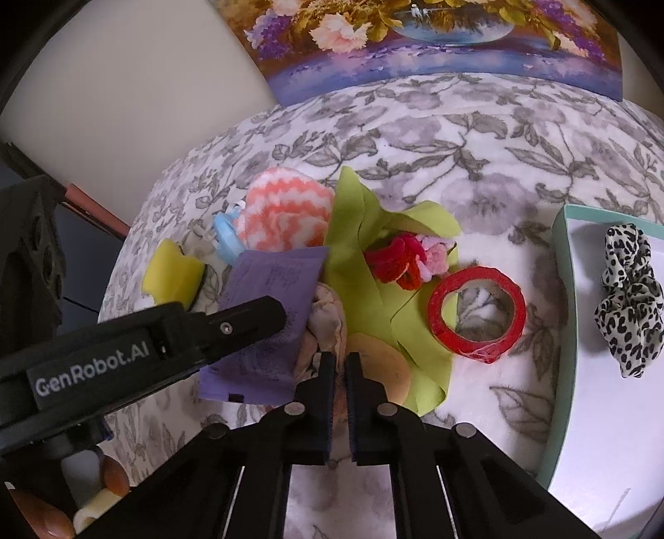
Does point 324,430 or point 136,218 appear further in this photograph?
point 136,218

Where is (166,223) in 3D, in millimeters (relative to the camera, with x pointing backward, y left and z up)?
(-385, 317, 127)

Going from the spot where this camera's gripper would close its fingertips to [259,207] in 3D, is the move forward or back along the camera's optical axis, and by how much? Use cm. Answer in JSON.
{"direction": "forward", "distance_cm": 3.9}

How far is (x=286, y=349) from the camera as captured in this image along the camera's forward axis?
12.3cm

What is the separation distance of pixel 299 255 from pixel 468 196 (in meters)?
0.132

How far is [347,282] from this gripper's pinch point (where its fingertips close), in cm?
4.4

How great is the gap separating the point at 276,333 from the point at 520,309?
0.130 meters

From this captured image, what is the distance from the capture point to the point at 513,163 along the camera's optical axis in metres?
0.154

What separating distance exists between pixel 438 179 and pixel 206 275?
25.3cm

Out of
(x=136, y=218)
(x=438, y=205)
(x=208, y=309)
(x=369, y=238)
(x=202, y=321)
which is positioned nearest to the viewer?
(x=202, y=321)

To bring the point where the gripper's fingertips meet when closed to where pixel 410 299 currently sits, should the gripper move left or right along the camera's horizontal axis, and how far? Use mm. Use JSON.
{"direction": "right", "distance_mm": 45}

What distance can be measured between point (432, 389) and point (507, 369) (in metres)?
0.047

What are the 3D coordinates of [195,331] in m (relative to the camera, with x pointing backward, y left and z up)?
(-0.084, 0.053, -0.015)

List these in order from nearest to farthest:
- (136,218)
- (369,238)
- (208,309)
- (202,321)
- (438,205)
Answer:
(202,321) → (369,238) → (438,205) → (208,309) → (136,218)

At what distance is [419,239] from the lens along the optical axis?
0.142m

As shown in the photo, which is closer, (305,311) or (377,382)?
(377,382)

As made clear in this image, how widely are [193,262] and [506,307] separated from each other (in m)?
0.281

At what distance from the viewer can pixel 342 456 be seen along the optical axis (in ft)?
0.453

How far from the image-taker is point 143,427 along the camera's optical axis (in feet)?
0.755

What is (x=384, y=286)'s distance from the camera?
0.155 meters

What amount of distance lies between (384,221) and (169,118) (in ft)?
2.230

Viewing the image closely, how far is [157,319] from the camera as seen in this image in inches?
2.79

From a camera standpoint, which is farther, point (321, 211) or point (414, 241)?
point (321, 211)

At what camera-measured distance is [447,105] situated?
20.6 cm

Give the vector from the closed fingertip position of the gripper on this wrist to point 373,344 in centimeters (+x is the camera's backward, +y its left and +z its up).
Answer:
(-0.6, -1.9, 0.8)

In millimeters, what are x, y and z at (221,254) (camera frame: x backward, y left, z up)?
(-251, 123, 40)

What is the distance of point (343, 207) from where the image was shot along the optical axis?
0.451 ft
